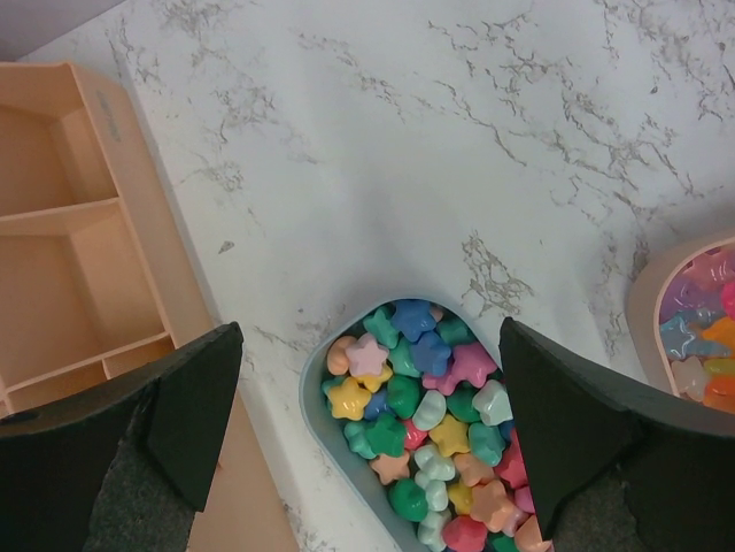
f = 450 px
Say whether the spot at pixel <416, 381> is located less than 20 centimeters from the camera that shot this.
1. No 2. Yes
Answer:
1
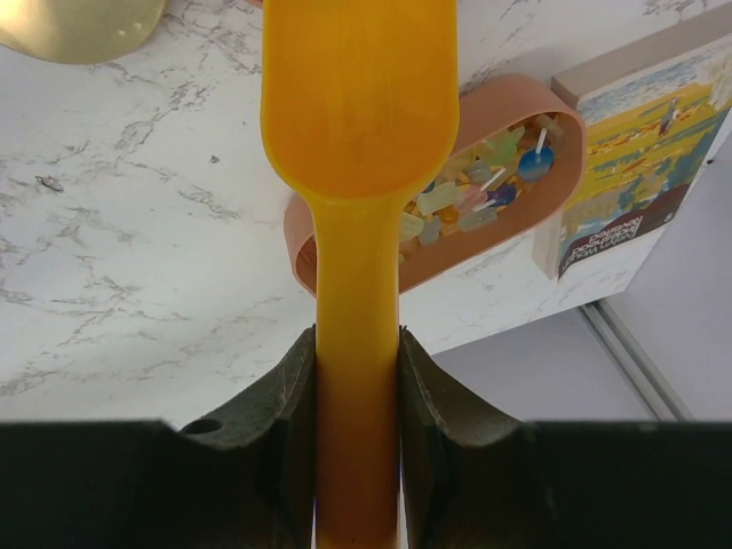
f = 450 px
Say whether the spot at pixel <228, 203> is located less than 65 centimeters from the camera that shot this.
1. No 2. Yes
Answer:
2
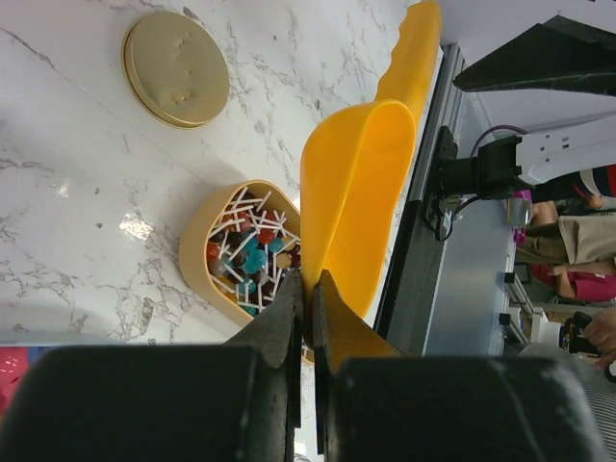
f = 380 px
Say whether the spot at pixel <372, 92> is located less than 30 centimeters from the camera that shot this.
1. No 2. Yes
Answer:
1
